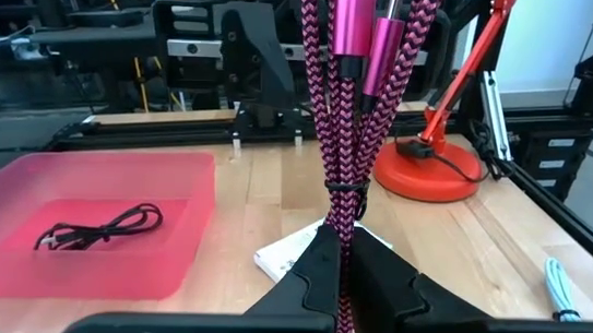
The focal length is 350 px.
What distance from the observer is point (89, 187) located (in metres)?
0.471

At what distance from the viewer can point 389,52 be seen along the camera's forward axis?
0.086m

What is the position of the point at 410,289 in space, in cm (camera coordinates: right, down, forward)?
(2.1, 2.3, 6.5)

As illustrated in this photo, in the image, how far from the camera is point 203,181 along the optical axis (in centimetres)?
39.6

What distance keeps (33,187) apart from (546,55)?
3856 mm

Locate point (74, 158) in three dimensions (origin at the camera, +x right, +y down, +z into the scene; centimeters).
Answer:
(-28.8, -1.0, 45.9)

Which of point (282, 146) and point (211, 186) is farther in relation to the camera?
point (282, 146)

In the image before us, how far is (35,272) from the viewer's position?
311 millimetres

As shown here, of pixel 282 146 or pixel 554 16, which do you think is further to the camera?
pixel 554 16

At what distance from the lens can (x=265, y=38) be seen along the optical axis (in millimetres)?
207

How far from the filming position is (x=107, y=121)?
709 millimetres

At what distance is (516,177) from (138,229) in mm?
508

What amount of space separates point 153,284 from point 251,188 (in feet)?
0.684

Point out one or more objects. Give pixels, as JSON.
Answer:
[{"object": "bundled red braided cord", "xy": [342, 145]}]

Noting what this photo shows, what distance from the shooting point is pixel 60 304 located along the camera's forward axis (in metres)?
0.326

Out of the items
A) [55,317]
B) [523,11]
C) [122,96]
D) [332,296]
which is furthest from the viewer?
[523,11]

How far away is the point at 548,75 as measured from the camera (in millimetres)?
3236

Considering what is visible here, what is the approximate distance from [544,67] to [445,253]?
3.654m
